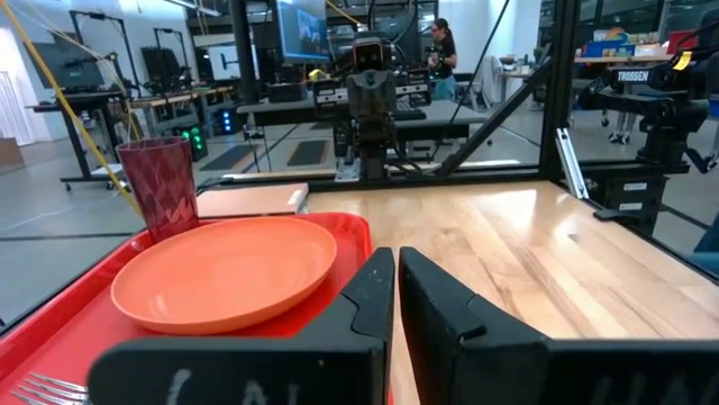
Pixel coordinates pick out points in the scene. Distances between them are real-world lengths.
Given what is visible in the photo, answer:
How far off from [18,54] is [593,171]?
632.5 cm

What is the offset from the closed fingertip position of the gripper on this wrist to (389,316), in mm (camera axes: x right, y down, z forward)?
(-5, 2, -41)

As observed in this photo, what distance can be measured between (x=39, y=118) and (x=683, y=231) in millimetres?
7017

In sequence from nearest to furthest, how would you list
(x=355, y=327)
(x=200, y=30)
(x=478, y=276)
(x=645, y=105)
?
1. (x=355, y=327)
2. (x=478, y=276)
3. (x=645, y=105)
4. (x=200, y=30)

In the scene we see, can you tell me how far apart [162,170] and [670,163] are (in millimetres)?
953

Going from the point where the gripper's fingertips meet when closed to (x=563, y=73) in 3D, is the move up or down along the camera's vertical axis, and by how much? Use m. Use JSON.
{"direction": "up", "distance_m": 0.268}

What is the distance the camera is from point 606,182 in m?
0.755

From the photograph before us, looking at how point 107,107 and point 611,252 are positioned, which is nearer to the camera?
point 611,252

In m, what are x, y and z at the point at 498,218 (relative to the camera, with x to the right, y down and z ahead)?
(0.223, 0.021, 0.596)

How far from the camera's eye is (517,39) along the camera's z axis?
190.58 inches

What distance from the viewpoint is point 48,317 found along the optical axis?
387 mm

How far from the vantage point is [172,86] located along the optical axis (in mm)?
4744

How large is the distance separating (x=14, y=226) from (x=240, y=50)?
3324 mm

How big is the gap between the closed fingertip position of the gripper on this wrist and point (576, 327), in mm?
322

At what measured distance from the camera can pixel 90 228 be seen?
2939 millimetres

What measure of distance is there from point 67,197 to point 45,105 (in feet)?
3.352

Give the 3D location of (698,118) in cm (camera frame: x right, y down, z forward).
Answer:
(66.7, -17.3, 71.4)

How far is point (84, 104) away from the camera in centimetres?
380.6

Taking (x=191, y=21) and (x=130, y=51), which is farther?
(x=191, y=21)

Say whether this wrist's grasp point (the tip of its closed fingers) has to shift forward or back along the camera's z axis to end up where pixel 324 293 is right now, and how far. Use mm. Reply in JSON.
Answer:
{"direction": "forward", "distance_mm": 316}

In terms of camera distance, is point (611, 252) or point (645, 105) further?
point (645, 105)

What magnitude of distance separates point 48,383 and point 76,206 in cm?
400.5

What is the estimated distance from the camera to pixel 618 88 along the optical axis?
980 mm

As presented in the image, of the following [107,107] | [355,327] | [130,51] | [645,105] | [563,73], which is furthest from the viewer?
[130,51]

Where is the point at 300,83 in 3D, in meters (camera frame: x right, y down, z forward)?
(-0.202, -0.398, 1.184)

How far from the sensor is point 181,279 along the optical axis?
0.455 meters

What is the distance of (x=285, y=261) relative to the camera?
48.2 cm
